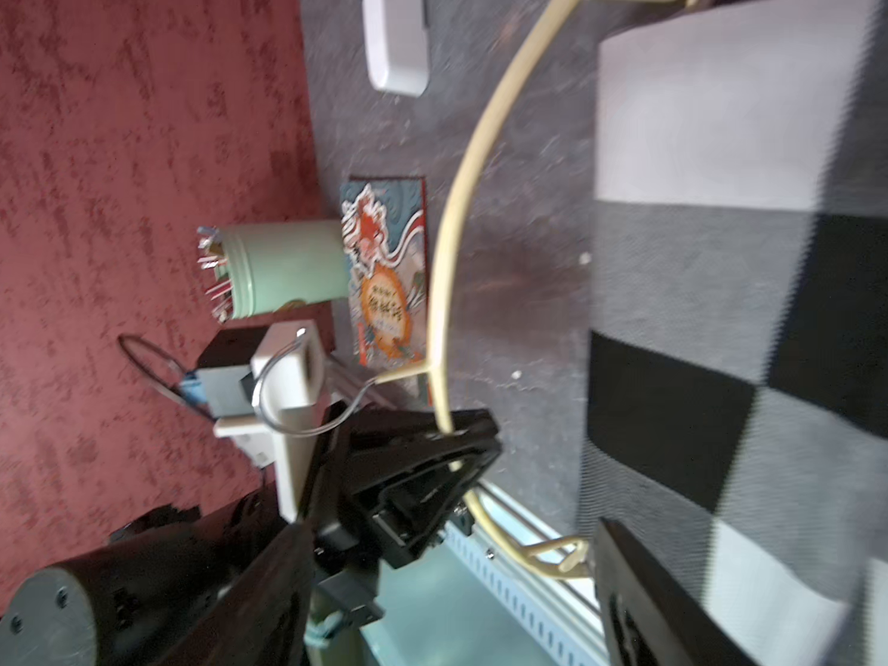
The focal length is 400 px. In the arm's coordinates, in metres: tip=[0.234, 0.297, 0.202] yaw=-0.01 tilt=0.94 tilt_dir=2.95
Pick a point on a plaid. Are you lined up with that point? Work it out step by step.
Plaid: pixel (807, 448)
Where the gripper would land, going straight down: (740, 362)
Gap right in the image ≈ 0.030 m
Gap up in the image ≈ -0.029 m
Image right, in the arm's axes = (cos(yaw), sin(yaw)) = (cos(-0.01), sin(-0.01)) = (1.000, -0.010)
Image up, in the arm's axes = (-sin(yaw), cos(yaw)) = (0.010, 1.000)
Move = gap right × image right + gap up × image up = 0.030 × (1.000, -0.010) + (-0.029) × (0.010, 1.000) = (0.030, -0.029) m
New position = tip + move = (0.234, 0.297) + (0.030, -0.029) = (0.264, 0.268) m
Distance to move = √(0.030² + (-0.029)²) = 0.042 m
Lined up (within 0.02 m)? 0.042 ≥ 0.02, so no
